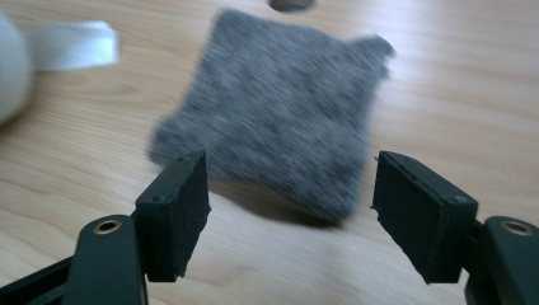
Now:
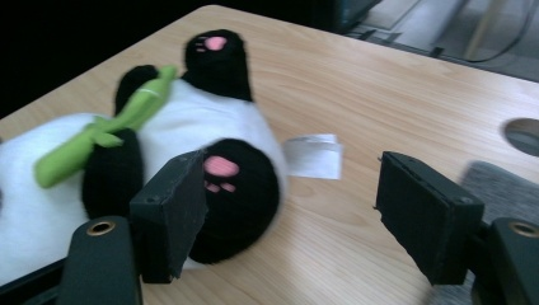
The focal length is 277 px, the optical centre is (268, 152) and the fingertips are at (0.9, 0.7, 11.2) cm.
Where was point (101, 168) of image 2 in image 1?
out of view
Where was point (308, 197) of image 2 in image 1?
[79, 83]
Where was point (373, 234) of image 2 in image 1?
[141, 97]
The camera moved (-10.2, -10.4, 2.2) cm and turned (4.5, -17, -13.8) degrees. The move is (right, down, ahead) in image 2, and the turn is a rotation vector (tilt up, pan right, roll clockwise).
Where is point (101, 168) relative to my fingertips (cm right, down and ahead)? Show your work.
In image 1: out of view, so can't triangulate
Depth: about 14.6 cm
Right of the camera = (x - centre x) * depth / focal length = (101 - 268) * 14.6 / 277 = -8.8 cm
Down from the camera = (y - centre y) * depth / focal length = (168 - 152) * 14.6 / 277 = 0.8 cm
Offset = (right, down, depth) - fingertips = (-8.8, 0.8, 14.6) - (0.9, 0.7, 11.2) = (-9.7, 0.1, 3.4) cm
Between the fingers? no
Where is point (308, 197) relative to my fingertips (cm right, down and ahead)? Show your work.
In image 1: (79, 83)
Lens distortion: small
Corrected for the turn = (79, 83) rotated by (-4.5, 17, 13.8) degrees = (199, 85)
Shift in y = 85 - 197 = -112 px
Pixels from centre = 85 - 152 = -67 px
Depth = (focal length * move down - pixels from centre * move ahead) / shift = (277 * (-10.4) - (-67) * 2.2) / (-112) = (-2880.8 - (-147.4)) / (-112) = -2733.4 / (-112) = 24.4 cm
Right of the camera = (x - centre x) * depth / focal length = (308 - 268) * 24.4 / 277 = 3.5 cm
Down from the camera = (y - centre y) * depth / focal length = (197 - 152) * 24.4 / 277 = 4.0 cm
Offset = (right, down, depth) - fingertips = (3.5, 4.0, 24.4) - (0.9, 0.7, 11.2) = (2.6, 3.3, 13.2) cm
Between the fingers? no
